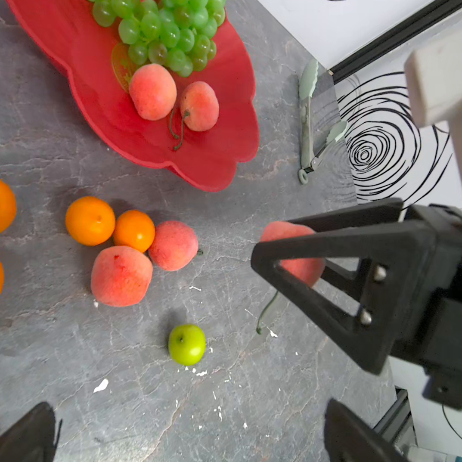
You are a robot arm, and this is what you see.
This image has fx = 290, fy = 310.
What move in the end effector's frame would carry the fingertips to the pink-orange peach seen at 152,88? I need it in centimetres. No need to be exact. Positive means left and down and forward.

3, -9, 21

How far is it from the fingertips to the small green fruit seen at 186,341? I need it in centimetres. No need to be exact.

14

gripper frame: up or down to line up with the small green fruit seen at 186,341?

down

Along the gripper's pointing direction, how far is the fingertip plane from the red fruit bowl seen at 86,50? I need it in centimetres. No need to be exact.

23

